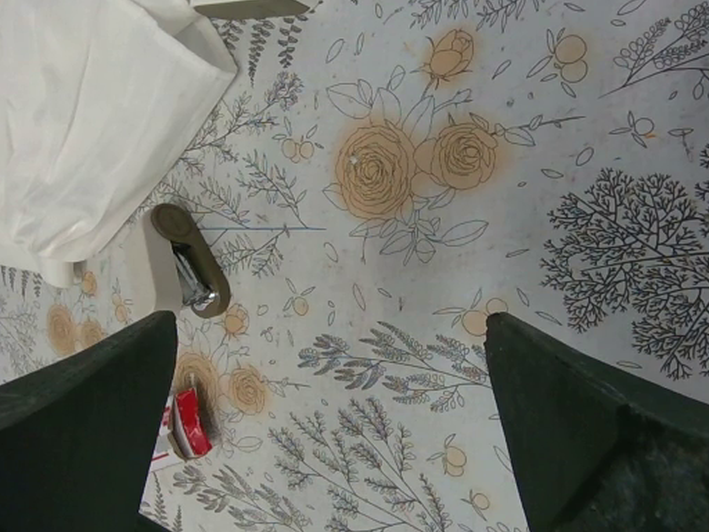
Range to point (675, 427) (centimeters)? Close to 7.2 centimeters.
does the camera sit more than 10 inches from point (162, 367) nope
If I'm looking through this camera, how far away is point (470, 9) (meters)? 0.205 meters.
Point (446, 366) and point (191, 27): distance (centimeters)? That's roughly 20.6 centimeters.
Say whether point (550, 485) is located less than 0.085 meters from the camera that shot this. nope
